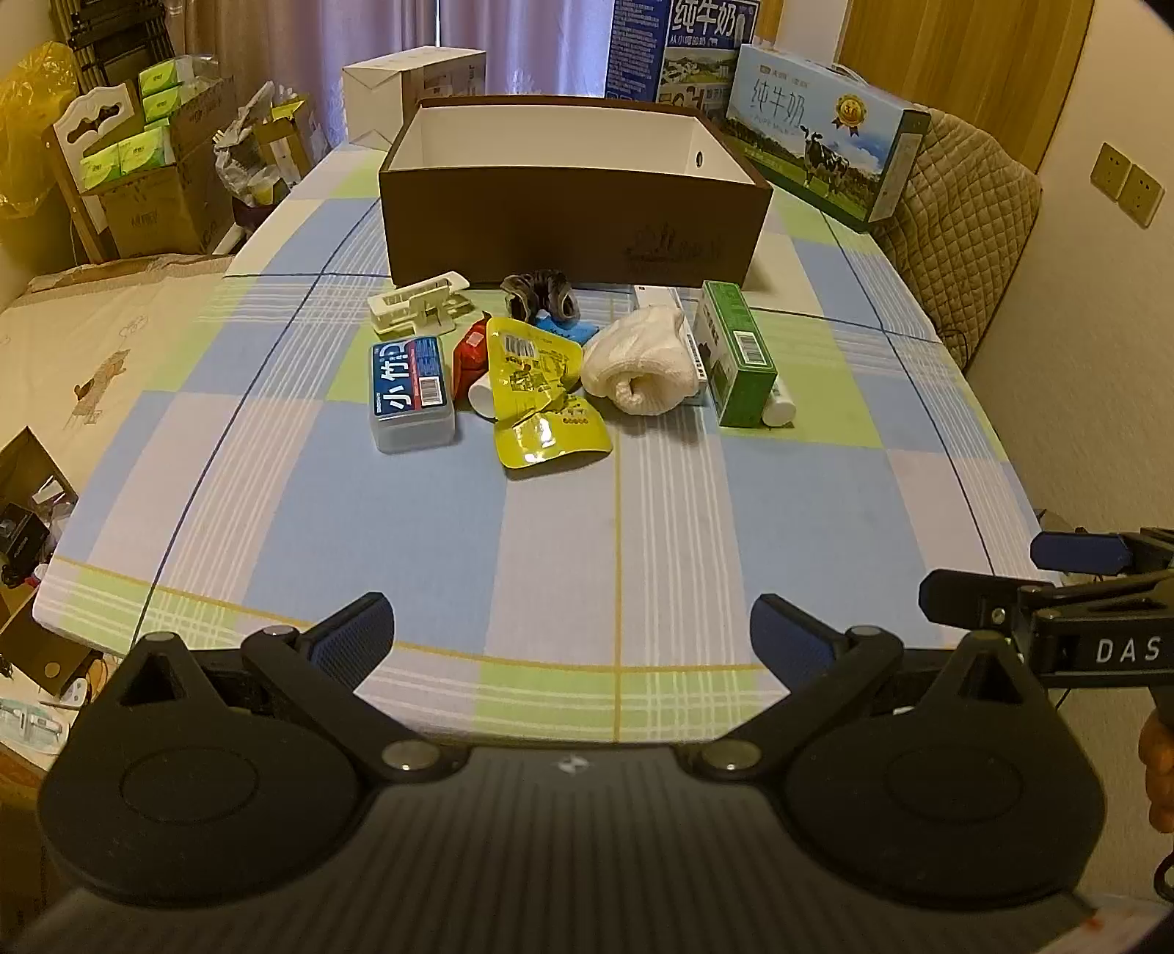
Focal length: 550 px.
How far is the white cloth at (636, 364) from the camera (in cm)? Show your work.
True size ≈ 7.4 cm
Opposite edges: (581, 377), (688, 352)
Size in pixels = √((688 - 581)² + (377 - 352)²) = 110 px
Distance from the camera = focal length · true size / size in pixels = 550 · 7.4 / 110 = 37.0 cm
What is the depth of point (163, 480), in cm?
32.1
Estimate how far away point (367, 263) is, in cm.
50.0
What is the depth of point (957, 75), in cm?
57.9
